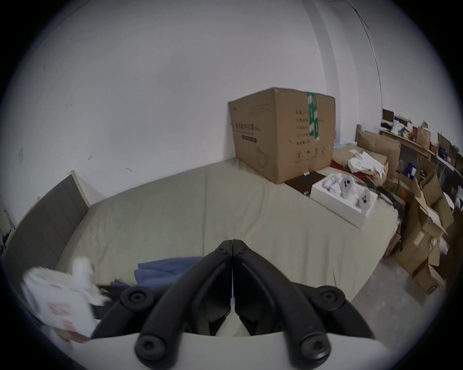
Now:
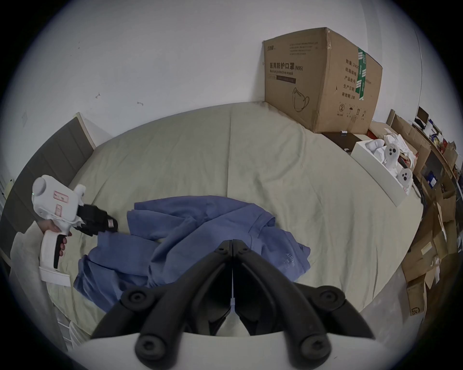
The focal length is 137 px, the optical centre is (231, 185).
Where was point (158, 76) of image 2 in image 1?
[142, 144]
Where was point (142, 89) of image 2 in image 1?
[129, 155]
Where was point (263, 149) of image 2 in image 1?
[231, 212]
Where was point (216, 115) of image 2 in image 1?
[195, 180]
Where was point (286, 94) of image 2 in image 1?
[251, 152]
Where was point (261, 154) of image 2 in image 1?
[229, 218]
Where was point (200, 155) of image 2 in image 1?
[182, 223]
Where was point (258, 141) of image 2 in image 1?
[228, 205]
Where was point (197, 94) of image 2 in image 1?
[177, 159]
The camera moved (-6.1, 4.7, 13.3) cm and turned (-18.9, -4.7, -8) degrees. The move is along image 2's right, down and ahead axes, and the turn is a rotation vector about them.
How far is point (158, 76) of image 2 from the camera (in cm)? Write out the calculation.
Same point in image 1: (142, 144)
Lens distortion: too large to triangulate
Depth ≈ 63.8 cm
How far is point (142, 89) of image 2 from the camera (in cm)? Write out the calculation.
Same point in image 1: (129, 155)
Lens distortion: too large to triangulate
Depth ≈ 65.9 cm
